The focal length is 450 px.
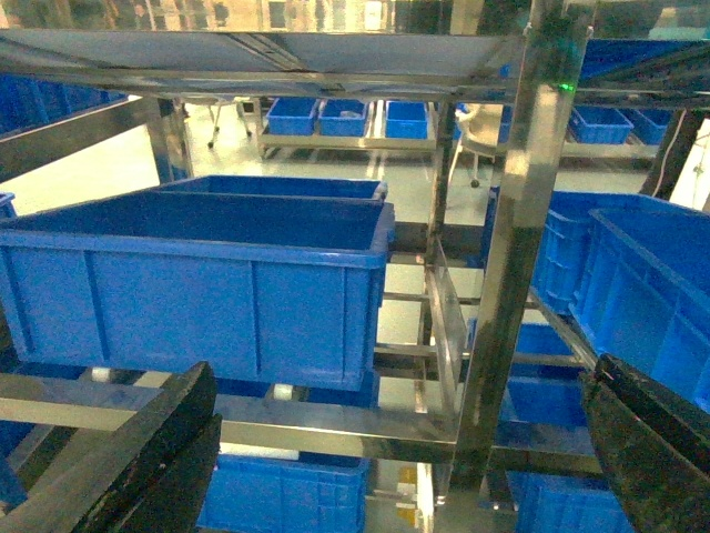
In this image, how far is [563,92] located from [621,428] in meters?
0.26

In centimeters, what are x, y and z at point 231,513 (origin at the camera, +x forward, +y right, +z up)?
(76.8, -22.9, -40.8)

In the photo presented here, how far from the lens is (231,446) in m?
0.73

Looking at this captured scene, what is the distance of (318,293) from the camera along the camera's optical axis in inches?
18.64

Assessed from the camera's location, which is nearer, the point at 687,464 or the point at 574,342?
the point at 687,464

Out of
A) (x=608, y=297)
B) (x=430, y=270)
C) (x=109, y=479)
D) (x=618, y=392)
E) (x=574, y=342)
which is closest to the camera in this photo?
(x=109, y=479)

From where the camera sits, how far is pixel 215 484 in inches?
29.87

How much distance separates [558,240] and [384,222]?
32.6cm

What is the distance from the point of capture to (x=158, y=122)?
3.430 feet

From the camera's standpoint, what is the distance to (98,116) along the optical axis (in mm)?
880

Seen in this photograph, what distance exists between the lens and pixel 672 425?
0.08 meters

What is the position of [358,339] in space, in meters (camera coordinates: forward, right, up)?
(0.492, -0.006, -0.068)

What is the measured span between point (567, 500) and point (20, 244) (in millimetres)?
817

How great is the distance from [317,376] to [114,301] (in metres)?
0.24

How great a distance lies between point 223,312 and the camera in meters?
0.49

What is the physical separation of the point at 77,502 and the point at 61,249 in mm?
518

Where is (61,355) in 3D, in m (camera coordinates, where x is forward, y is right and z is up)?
(0.545, -0.369, -0.097)

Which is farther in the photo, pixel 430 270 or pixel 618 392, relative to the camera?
pixel 430 270

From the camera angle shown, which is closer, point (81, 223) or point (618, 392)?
point (618, 392)

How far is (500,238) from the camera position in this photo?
34.4cm

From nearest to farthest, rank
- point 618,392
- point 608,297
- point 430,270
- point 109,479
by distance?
point 109,479 → point 618,392 → point 608,297 → point 430,270

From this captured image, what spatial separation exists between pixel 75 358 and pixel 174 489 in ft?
1.86

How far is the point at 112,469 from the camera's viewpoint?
0.220 feet
